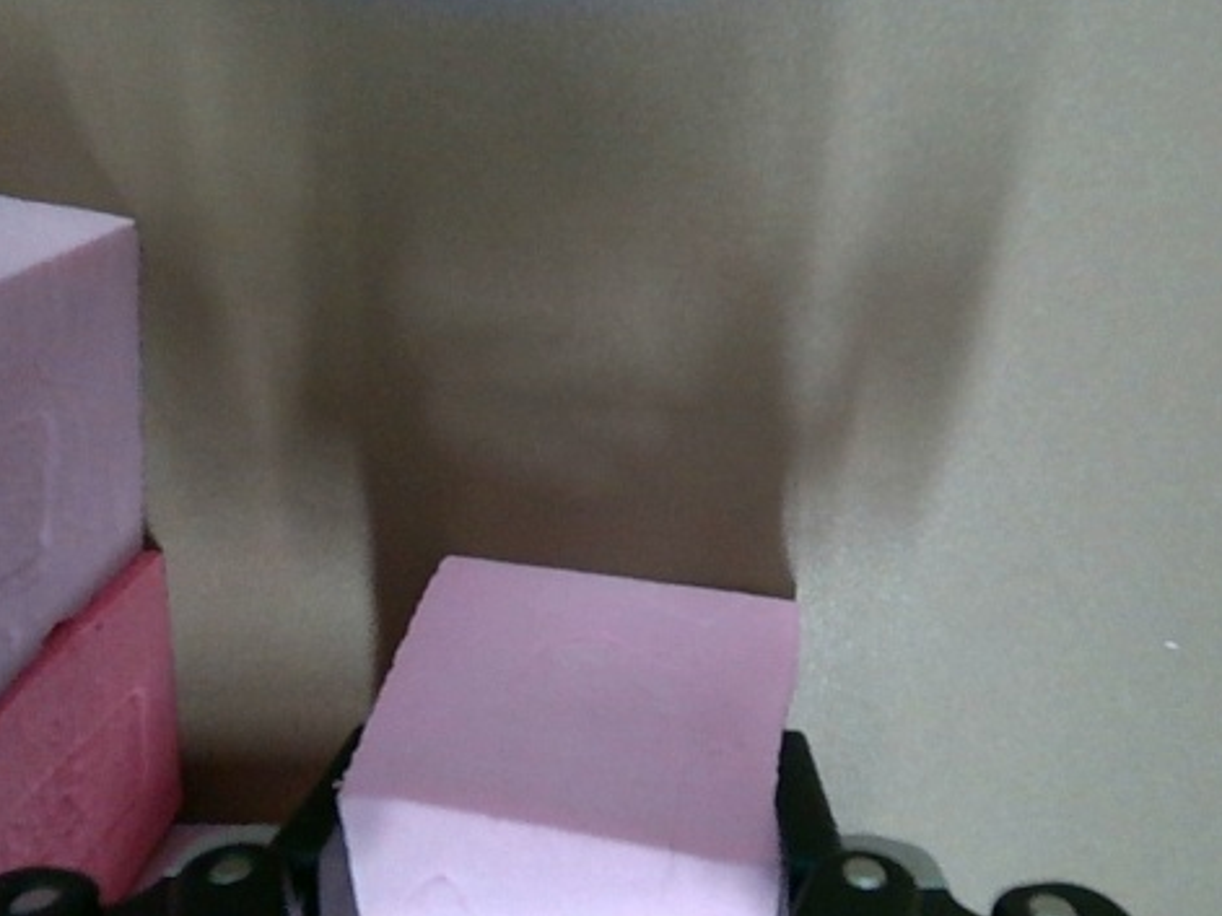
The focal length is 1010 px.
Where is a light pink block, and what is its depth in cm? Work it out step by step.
Location: (561, 810)
Opposite edges: (344, 796), (773, 826)
Span in the image = √((773 − 344)² + (826 − 796)²) = 430 px
Real span ≈ 5.3 cm
Depth = focal length × real span ÷ span in the image = 1010 × 5.3 ÷ 430 = 12.4 cm
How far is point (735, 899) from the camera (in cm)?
12.1
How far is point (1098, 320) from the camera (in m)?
0.153
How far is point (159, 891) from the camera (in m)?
0.106
